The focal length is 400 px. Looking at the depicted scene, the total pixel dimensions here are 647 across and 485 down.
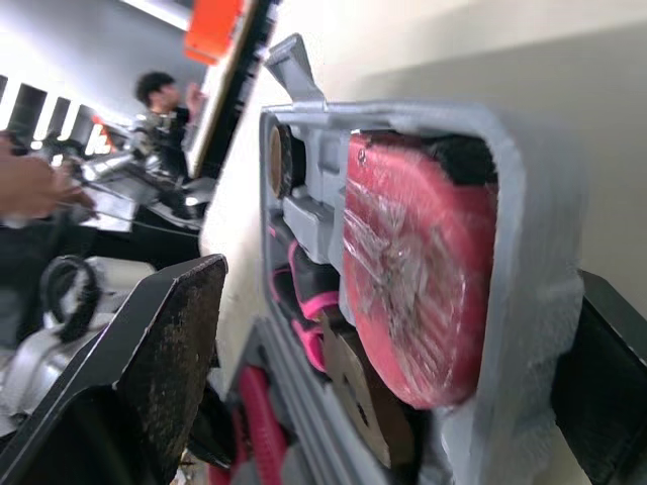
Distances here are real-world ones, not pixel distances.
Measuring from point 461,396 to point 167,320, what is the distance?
52mm

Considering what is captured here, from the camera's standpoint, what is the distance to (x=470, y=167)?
0.067 m

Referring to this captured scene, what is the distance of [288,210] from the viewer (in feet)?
0.597

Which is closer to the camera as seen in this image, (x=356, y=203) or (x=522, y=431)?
(x=522, y=431)

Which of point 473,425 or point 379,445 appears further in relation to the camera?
point 379,445

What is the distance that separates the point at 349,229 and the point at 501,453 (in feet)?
0.212

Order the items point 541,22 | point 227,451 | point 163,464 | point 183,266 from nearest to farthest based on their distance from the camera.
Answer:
point 163,464
point 183,266
point 541,22
point 227,451

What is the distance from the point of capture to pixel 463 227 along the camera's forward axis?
6.2cm

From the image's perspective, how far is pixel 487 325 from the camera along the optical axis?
63mm

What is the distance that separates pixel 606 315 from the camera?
6.3 centimetres

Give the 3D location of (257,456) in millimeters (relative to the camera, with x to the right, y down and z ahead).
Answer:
(-40, 129, 235)

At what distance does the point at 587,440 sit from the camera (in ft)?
0.213

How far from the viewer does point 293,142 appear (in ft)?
0.574

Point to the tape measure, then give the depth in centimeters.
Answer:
(414,262), 7.6 centimeters

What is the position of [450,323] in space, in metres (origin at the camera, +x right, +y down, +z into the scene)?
(0.021, 0.014, 0.065)

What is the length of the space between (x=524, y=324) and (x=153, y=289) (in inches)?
2.45

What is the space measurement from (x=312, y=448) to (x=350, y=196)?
0.120 meters

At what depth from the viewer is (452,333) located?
0.214 feet
